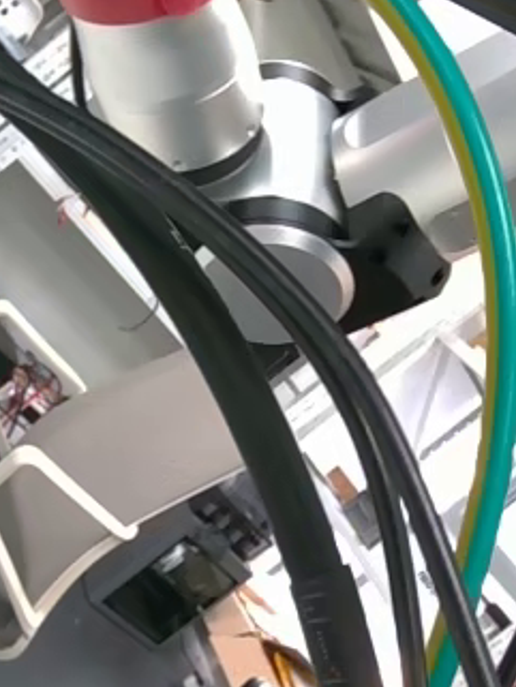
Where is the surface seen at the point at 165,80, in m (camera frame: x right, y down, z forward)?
(-0.036, -0.104, 0.355)

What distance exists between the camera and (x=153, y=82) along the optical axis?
35.6 centimetres

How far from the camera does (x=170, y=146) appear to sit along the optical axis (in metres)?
0.38

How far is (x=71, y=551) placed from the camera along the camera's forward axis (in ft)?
3.34

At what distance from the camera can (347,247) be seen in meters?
0.38

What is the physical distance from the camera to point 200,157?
0.38 metres

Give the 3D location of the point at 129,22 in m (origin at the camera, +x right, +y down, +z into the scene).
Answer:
(-0.047, -0.119, 0.338)

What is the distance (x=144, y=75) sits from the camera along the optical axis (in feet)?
1.17

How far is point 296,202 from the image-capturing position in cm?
38.4

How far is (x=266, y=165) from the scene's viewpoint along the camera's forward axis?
390 mm

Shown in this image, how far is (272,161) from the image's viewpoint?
1.280ft
